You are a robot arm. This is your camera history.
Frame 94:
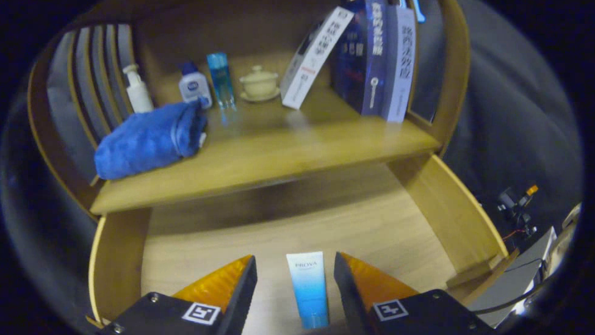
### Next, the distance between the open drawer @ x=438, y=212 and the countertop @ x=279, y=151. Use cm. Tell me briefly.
26.1 centimeters or so.

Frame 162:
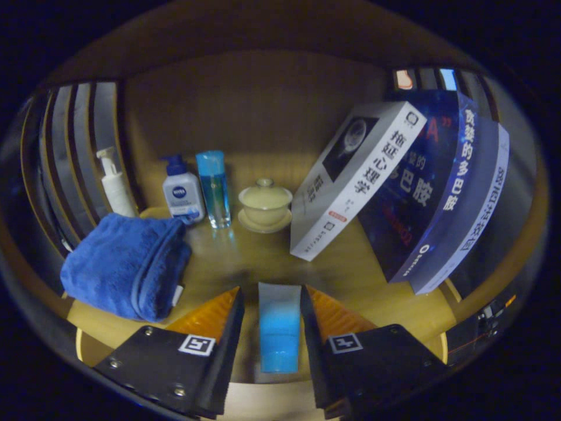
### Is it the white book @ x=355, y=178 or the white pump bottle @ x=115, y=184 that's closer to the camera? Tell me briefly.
Looks like the white book.

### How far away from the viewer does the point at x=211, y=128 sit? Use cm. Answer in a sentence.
That's 28.7 centimeters.

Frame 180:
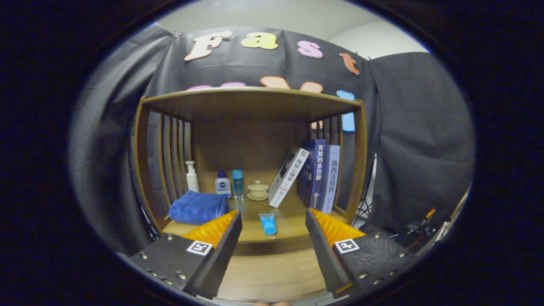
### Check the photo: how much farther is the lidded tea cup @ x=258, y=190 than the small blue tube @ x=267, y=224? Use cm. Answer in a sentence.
That's about 18.5 centimeters.

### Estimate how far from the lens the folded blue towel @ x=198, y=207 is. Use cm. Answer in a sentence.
The camera is 32.3 centimeters from the folded blue towel @ x=198, y=207.

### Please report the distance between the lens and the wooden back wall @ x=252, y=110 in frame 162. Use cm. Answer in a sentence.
It's roughly 27.6 centimeters from the lens.

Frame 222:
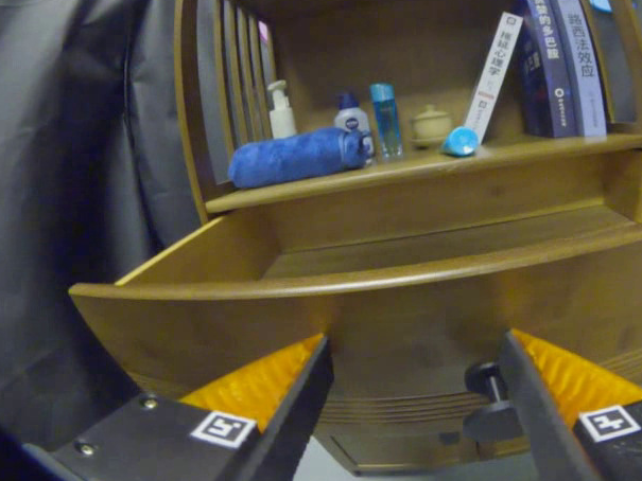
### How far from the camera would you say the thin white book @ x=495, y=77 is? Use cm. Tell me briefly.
Close to 40.3 centimeters.

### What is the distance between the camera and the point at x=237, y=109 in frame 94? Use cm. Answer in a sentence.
It's about 38.0 centimeters away.

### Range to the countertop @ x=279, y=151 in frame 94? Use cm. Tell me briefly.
24.5 centimeters.

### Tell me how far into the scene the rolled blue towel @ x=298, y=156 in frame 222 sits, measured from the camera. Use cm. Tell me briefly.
Roughly 40.2 centimeters.

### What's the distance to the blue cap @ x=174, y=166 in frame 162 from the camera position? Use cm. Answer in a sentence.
It's 25.8 centimeters away.

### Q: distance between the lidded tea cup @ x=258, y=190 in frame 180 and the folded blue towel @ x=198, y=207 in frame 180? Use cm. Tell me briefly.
About 23.5 centimeters.

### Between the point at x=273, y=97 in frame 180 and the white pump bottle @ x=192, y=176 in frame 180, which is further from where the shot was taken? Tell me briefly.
Probably the white pump bottle @ x=192, y=176 in frame 180.

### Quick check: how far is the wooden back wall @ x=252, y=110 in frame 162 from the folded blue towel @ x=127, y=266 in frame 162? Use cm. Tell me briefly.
31.0 centimeters or so.

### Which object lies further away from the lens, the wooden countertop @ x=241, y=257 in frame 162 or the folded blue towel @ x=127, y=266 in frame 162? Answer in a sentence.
The wooden countertop lies farther out.

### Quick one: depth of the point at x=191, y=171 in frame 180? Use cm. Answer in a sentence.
It's 45.9 centimeters away.

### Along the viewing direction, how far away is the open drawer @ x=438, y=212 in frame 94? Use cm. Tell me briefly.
Roughly 24.7 centimeters.

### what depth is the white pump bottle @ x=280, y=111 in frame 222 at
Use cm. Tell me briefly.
Depth: 57.7 centimeters.

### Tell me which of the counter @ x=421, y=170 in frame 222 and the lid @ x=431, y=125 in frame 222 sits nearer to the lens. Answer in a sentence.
The counter is closer.

